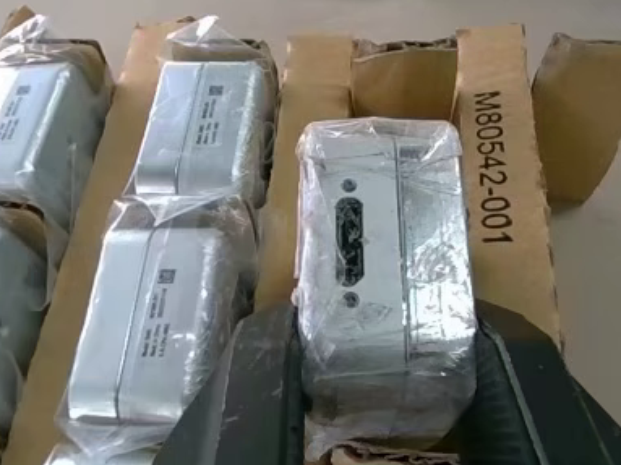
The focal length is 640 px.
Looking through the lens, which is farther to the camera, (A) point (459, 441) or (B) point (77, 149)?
(B) point (77, 149)

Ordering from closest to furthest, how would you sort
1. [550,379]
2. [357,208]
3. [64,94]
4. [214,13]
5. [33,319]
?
1. [550,379]
2. [357,208]
3. [33,319]
4. [64,94]
5. [214,13]

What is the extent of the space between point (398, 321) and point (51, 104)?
10.9cm

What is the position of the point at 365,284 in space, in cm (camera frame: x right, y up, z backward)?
(0.7, -0.7, -8.5)

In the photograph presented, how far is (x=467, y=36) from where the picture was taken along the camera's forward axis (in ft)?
0.54

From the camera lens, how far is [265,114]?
15.1 centimetres

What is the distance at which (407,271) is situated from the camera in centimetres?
8.6

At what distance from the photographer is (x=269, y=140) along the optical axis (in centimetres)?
15.2

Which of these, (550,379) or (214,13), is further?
(214,13)

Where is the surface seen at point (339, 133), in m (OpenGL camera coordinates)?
(0.005, 0.015, -0.102)

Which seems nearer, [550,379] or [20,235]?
[550,379]

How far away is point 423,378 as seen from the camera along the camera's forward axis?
0.08 meters

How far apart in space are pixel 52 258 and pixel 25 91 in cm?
4.4

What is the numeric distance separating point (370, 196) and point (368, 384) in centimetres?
2.7

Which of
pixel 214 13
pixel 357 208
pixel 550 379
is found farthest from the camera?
pixel 214 13

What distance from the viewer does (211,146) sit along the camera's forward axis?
0.454ft

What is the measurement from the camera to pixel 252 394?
0.07m

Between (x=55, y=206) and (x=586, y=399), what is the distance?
119 millimetres

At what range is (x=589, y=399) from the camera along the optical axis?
6.8cm

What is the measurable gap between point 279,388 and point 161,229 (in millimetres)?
63

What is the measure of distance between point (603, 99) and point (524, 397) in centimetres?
10.9

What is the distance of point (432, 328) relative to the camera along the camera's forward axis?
8.2cm

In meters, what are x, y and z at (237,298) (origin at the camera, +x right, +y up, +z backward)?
(-0.014, -0.013, -0.126)
